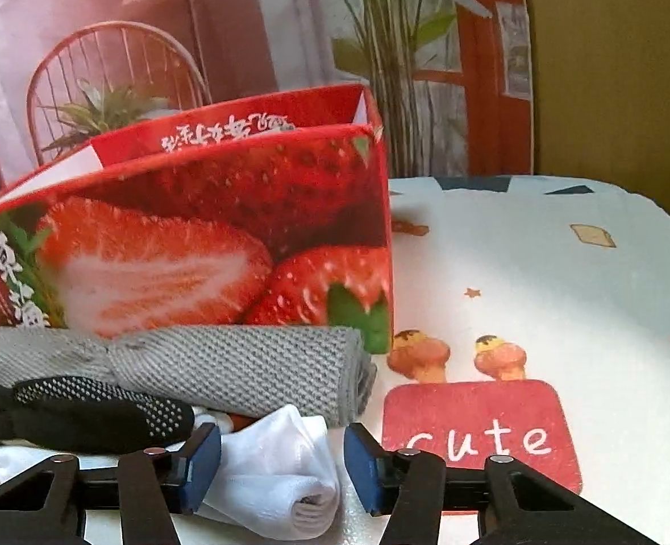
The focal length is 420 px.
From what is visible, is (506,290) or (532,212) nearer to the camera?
(506,290)

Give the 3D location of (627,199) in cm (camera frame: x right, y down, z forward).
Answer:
(36.5, -10.3, 43.2)

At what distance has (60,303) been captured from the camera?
0.242 metres

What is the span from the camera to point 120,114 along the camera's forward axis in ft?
2.179

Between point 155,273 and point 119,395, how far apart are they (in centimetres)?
7.2

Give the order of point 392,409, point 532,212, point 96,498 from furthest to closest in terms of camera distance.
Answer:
1. point 532,212
2. point 392,409
3. point 96,498

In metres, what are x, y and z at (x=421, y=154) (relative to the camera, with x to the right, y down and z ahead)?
(0.141, -0.191, 0.656)

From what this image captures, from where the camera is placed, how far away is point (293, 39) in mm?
587

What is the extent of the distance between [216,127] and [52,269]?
23.6 centimetres

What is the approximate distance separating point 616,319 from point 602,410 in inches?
3.66

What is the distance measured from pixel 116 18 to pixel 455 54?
55.5 cm

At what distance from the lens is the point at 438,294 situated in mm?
297

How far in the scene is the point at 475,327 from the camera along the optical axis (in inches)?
10.28

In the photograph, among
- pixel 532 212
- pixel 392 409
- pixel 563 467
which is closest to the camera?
pixel 563 467

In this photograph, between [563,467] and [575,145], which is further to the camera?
[575,145]

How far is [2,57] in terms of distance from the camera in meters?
0.590

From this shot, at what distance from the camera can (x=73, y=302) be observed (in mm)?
240

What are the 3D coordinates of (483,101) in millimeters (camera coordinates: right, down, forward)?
(233, -269, 595)

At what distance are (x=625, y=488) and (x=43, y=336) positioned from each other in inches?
13.87

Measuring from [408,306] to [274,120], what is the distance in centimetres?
23.2

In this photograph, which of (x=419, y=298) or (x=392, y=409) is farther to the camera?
(x=419, y=298)

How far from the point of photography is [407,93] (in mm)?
611

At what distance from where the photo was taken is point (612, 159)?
558 mm
